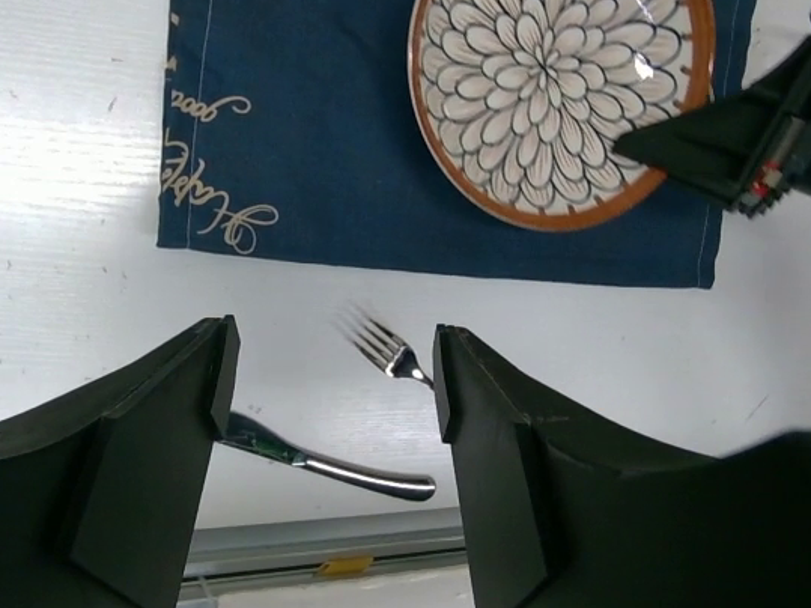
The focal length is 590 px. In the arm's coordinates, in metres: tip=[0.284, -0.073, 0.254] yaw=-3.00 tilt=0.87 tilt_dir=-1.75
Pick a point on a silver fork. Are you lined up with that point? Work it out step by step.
Silver fork: pixel (376, 342)
Where the gripper would land, going straight down: (216, 267)
Offset right in the image ≈ 0.110 m
Offset up in the image ≈ -0.055 m
Image right, in the arm's axes = (cos(yaw), sin(yaw)) = (cos(-3.00), sin(-3.00)) = (-0.990, -0.141)
Image up, in the arm's axes = (-sin(yaw), cos(yaw)) = (0.141, -0.990)
Move = offset right × image right + offset up × image up = 0.110 × (-0.990, -0.141) + (-0.055) × (0.141, -0.990) = (-0.117, 0.039) m
Goal = tip + move = (0.284, -0.073) + (-0.117, 0.039) = (0.167, -0.034) m
Distance to move = √((-0.117)² + 0.039²) = 0.123 m
Lined up (within 0.02 m)? 0.123 ≥ 0.02, so no
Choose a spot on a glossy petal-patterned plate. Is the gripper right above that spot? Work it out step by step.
Glossy petal-patterned plate: pixel (560, 38)
Where the gripper would land, going straight down: (216, 267)
Offset right in the image ≈ 0.212 m
Offset up in the image ≈ 0.149 m
Image right, in the arm's axes = (cos(yaw), sin(yaw)) = (cos(-3.00), sin(-3.00)) = (-0.990, -0.141)
Image up, in the arm's axes = (-sin(yaw), cos(yaw)) = (0.141, -0.990)
Move = offset right × image right + offset up × image up = 0.212 × (-0.990, -0.141) + 0.149 × (0.141, -0.990) = (-0.189, -0.177) m
Goal = tip + move = (0.284, -0.073) + (-0.189, -0.177) = (0.095, -0.250) m
Distance to move = √((-0.189)² + (-0.177)²) = 0.259 m
Lined up (within 0.02 m)? 0.259 ≥ 0.02, so no
